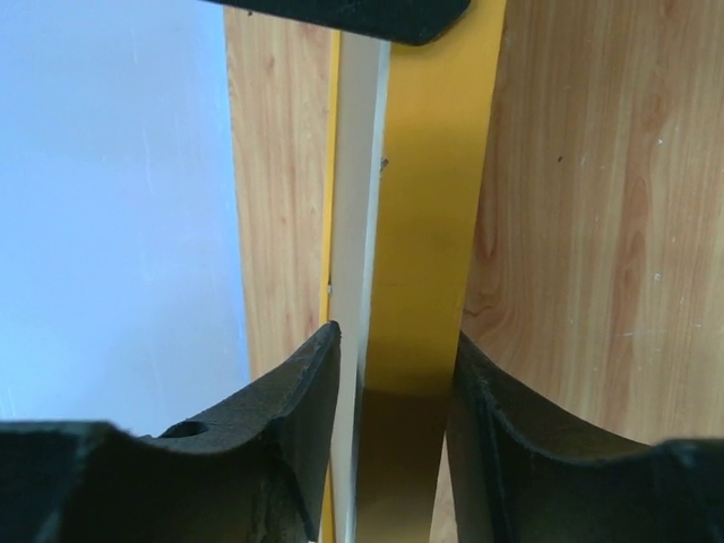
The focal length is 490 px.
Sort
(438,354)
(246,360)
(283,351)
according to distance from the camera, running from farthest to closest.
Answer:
(246,360) → (283,351) → (438,354)

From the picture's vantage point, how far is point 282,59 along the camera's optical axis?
0.46 meters

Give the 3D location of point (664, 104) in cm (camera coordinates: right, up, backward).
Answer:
(14.9, 8.2, -23.0)

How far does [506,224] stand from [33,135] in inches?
16.75

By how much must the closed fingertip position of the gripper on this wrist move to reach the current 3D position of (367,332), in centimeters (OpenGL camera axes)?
(-0.8, 0.6, 4.7)

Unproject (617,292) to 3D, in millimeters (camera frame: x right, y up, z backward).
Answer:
(142, -12, -263)

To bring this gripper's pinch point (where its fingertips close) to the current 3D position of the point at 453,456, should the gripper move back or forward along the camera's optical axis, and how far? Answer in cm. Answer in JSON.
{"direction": "back", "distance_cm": 3.2}

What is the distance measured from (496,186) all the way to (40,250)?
0.42 m

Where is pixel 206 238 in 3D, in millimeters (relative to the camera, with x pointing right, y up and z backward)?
(-177, 38, -574)

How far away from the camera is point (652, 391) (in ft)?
0.84

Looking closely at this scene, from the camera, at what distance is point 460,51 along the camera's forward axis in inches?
3.35

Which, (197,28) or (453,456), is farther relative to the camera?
(197,28)

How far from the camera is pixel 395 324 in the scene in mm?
101

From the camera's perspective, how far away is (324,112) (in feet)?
1.41

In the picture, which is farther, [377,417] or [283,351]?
[283,351]

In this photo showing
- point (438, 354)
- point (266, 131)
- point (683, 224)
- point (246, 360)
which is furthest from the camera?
point (246, 360)

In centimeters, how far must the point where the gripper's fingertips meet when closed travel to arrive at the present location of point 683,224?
17.8

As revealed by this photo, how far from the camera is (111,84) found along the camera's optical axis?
490 millimetres

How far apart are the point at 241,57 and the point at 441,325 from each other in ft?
1.62

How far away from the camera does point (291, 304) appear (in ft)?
1.71

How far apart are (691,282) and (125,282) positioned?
19.89 inches

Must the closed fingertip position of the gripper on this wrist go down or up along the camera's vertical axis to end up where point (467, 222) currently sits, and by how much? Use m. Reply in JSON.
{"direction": "up", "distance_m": 0.029}

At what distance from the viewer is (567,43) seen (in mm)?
262

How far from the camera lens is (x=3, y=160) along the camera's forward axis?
0.45 meters

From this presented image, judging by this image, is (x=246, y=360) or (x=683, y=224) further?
(x=246, y=360)

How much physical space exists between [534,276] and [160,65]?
0.44m

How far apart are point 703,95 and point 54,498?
276 mm
